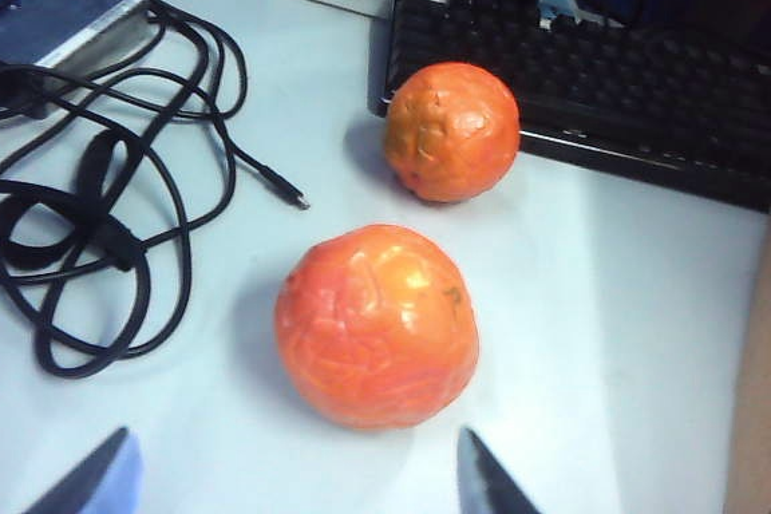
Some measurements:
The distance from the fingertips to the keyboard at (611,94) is 387 millimetres.
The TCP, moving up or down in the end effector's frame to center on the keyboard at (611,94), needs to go 63 millimetres down.
